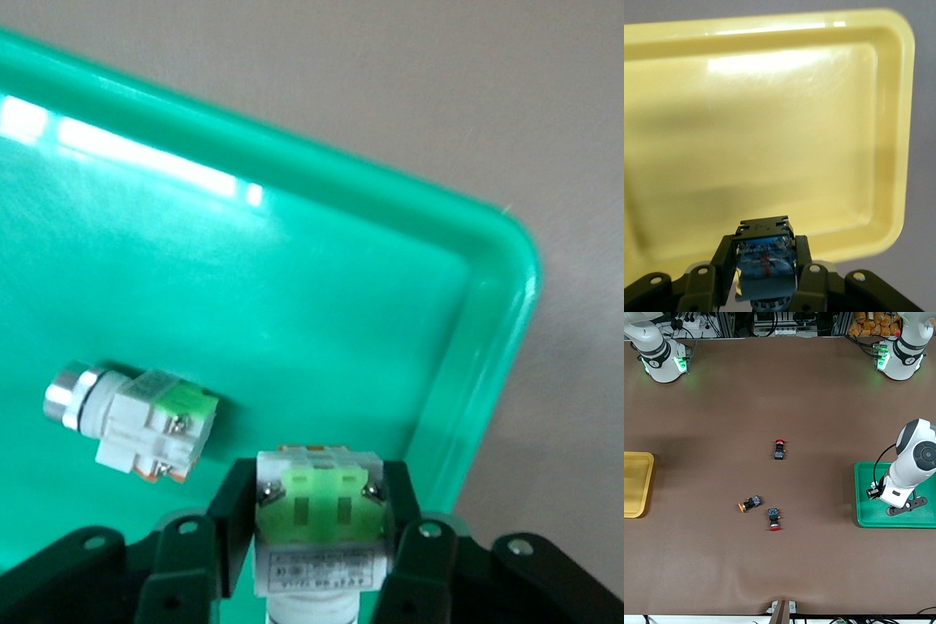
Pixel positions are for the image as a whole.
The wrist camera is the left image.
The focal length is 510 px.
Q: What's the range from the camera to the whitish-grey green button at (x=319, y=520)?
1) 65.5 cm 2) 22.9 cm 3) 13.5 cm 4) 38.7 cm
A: 3)
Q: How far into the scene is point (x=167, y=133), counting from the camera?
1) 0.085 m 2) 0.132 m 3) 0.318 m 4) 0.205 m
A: 4)
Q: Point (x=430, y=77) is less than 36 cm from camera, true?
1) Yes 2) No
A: 1)
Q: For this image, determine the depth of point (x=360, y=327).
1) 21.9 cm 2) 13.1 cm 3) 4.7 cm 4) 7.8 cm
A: 1)
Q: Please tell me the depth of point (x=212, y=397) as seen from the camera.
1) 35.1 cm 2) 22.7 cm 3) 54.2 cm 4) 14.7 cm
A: 2)
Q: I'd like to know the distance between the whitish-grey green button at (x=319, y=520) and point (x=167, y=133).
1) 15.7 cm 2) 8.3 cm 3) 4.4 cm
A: 1)
